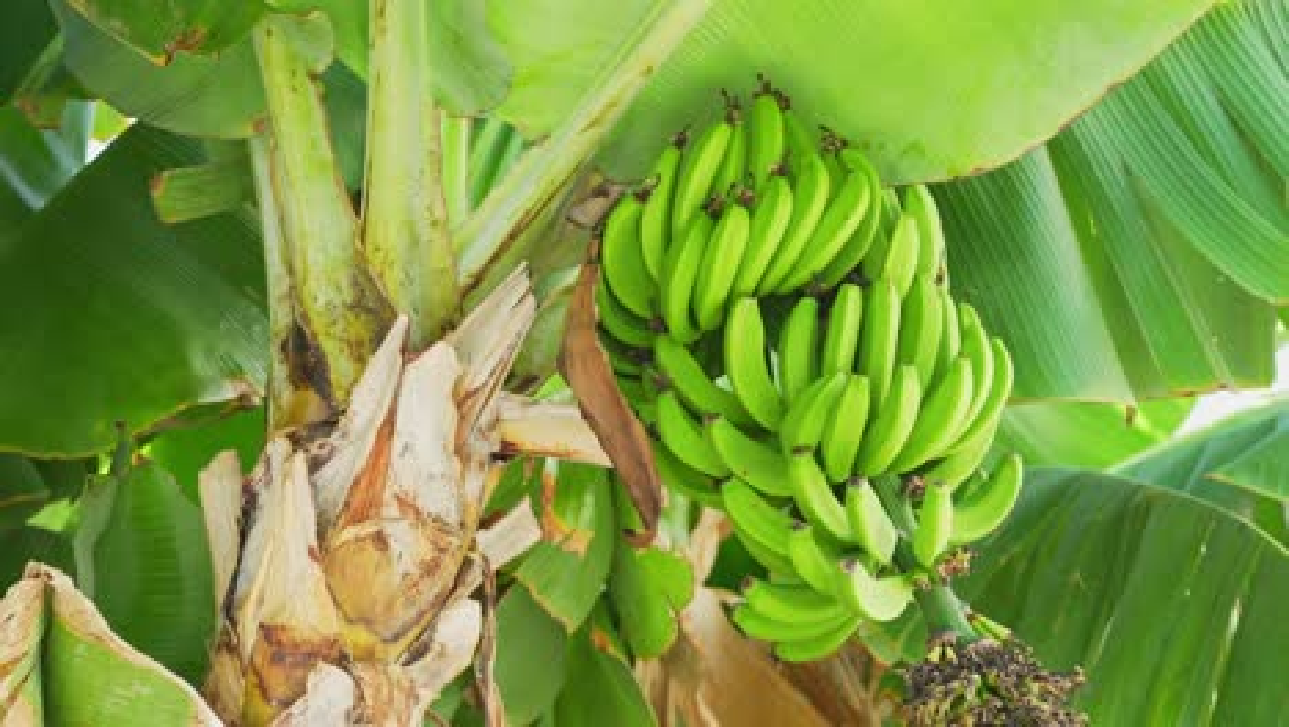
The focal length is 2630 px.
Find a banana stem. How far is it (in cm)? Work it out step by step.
Location: (937, 593)
Endpoints: (879, 477), (959, 640)
Size in pixels = √((959 − 879)² + (640 − 477)²) = 182 px
Physical size ≈ 18.9 cm
Distance = focal length × physical size ÷ size in pixels = 2630 × 18.9 ÷ 182 = 273.1 cm
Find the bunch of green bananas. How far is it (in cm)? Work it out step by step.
Location: (819, 375)
Endpoints: (709, 128), (902, 612)
Size in pixels = √((902 − 709)² + (612 − 128)²) = 521 px
Physical size ≈ 58.0 cm
Distance = focal length × physical size ÷ size in pixels = 2630 × 58.0 ÷ 521 = 292.8 cm
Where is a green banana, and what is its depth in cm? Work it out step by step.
Location: (659, 210)
Endpoints: (651, 276), (678, 136)
Size in pixels = √((678 − 651)² + (276 − 136)²) = 143 px
Physical size ≈ 16.5 cm
Distance = focal length × physical size ÷ size in pixels = 2630 × 16.5 ÷ 143 = 303.5 cm
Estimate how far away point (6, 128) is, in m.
3.953
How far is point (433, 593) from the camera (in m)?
2.775
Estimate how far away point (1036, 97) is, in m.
3.134
